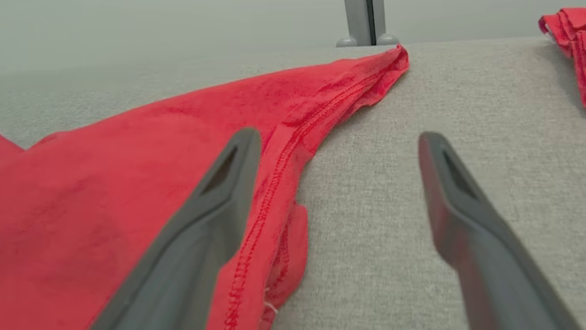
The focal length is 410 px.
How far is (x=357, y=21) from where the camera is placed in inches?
25.33

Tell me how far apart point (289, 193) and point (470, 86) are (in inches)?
6.79

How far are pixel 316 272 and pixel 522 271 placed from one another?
0.439 feet

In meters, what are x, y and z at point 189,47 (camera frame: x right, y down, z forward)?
(-0.195, -0.222, 0.761)

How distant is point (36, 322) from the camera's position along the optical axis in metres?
0.198

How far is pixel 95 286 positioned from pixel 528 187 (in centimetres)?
21.4

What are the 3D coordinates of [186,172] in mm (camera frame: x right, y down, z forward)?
(-52, 3, 208)

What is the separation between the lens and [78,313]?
19.4cm

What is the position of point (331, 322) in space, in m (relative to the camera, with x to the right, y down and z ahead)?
(0.016, 0.066, 0.176)

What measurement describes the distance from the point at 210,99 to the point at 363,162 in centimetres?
10.0

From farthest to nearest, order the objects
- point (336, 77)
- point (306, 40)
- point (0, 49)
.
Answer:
point (0, 49)
point (306, 40)
point (336, 77)

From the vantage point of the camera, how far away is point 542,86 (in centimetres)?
26.5

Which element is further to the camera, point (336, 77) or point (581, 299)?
point (336, 77)

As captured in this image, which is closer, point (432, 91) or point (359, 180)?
point (359, 180)

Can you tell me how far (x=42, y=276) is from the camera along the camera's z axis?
0.204m

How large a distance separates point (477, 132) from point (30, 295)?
0.250 meters

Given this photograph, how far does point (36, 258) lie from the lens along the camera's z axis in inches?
8.15

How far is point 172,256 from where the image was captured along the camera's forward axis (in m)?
0.074

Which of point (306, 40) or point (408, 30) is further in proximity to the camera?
point (306, 40)

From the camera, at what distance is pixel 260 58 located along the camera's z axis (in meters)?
0.407

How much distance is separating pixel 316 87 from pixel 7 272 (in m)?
0.188

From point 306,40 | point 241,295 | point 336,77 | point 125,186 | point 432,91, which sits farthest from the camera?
point 306,40

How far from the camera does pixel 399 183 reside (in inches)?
8.72
